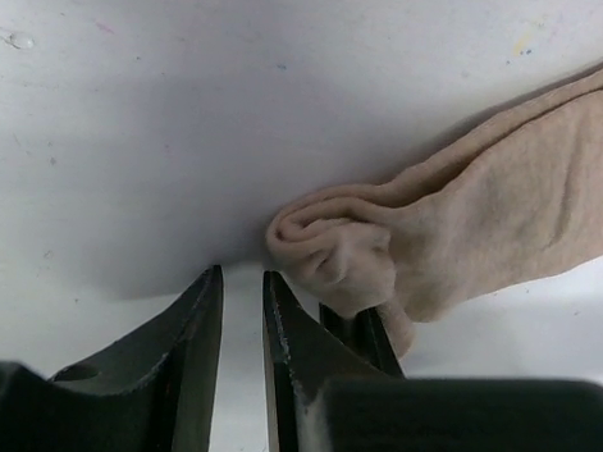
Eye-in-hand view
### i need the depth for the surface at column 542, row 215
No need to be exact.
16 centimeters.

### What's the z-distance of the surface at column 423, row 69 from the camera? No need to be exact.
Roughly 12 centimeters.

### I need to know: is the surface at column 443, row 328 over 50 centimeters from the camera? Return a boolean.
false

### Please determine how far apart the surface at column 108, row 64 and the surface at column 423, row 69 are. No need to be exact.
Straight line: 7 centimeters.

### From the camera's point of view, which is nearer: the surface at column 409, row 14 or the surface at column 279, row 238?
The surface at column 409, row 14 is nearer the lens.

